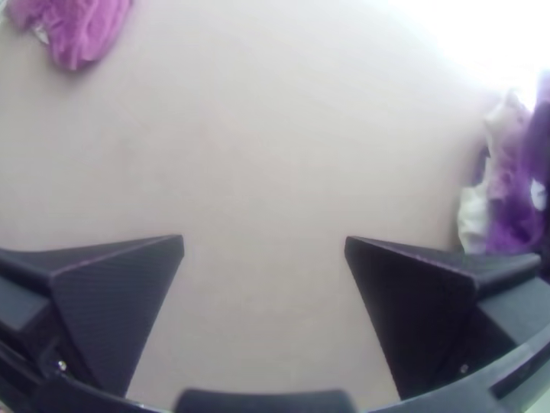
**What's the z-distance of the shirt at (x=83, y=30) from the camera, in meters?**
0.20m

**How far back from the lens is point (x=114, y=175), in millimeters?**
237mm

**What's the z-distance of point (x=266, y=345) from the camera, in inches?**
10in

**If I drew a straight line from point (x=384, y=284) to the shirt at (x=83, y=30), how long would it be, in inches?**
15in

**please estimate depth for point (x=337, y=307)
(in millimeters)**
248mm

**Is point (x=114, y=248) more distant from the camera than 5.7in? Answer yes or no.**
no

